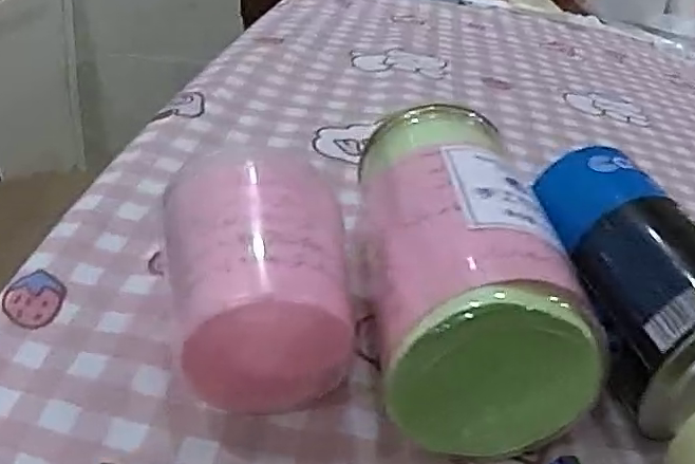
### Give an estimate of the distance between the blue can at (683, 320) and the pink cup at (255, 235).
They're about 13.8 centimeters apart.

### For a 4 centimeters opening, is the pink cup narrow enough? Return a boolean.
False

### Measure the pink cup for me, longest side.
Approximately 8.8 centimeters.

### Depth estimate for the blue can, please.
I'd say 18.6 centimeters.

